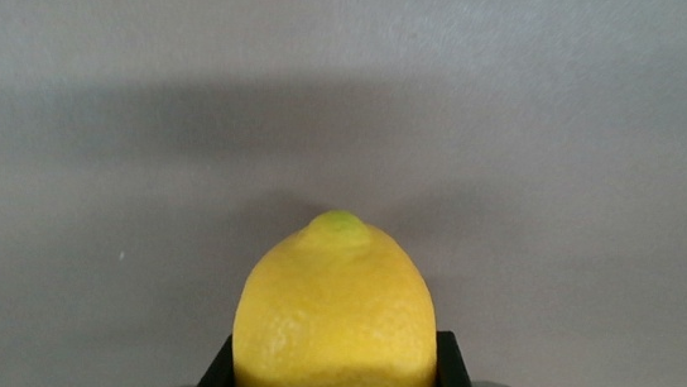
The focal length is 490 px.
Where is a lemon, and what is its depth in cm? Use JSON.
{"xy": [335, 352], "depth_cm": 12.5}
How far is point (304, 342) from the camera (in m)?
0.126
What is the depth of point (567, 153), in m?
0.192
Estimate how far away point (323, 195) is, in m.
0.195
